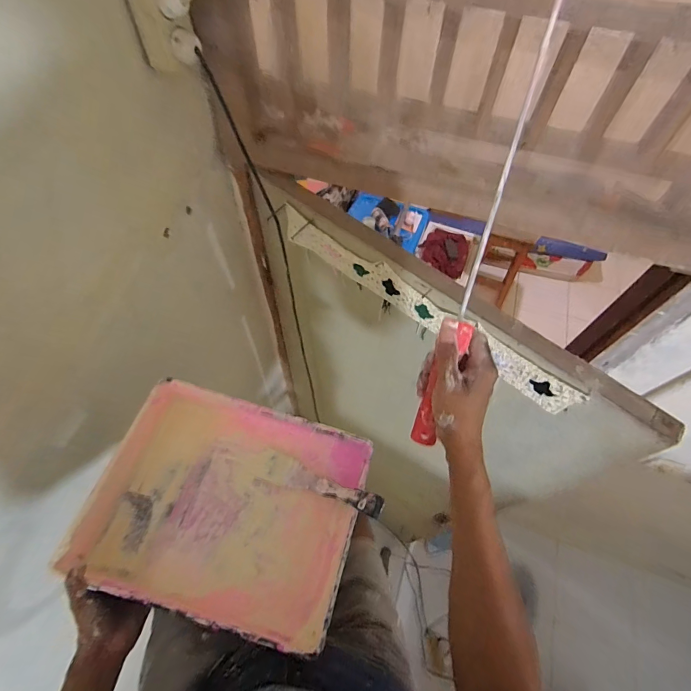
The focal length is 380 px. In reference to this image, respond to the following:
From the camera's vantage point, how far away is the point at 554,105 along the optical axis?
553 millimetres

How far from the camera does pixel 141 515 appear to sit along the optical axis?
22.32 inches

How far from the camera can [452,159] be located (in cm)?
62.2

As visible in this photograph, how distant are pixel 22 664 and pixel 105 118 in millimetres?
868

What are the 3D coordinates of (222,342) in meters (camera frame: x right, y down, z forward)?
(-0.315, -0.008, 0.968)

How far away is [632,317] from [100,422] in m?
1.046

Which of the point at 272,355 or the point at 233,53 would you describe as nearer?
the point at 233,53

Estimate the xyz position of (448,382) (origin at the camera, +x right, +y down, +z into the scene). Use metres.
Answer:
(0.099, 0.035, 0.360)

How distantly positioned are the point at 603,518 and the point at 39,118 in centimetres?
245.0

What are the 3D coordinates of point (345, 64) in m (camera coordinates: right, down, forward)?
(0.000, -0.452, 0.608)

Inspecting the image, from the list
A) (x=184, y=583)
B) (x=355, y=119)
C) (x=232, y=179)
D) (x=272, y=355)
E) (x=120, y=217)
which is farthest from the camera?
(x=272, y=355)

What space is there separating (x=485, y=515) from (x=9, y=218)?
596 mm

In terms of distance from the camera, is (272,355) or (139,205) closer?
(139,205)

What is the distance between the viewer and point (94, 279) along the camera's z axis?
1.819 feet

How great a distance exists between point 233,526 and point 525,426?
20.08 inches

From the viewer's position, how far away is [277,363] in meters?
1.436

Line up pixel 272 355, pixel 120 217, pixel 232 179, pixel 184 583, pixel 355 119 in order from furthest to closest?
pixel 272 355 > pixel 232 179 > pixel 355 119 > pixel 120 217 > pixel 184 583

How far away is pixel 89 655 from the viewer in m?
0.421

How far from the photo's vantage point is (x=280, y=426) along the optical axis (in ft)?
1.964

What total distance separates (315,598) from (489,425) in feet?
1.409

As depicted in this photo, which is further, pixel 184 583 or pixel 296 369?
pixel 296 369

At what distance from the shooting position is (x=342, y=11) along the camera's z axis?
56.4 centimetres

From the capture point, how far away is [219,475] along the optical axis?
577 millimetres
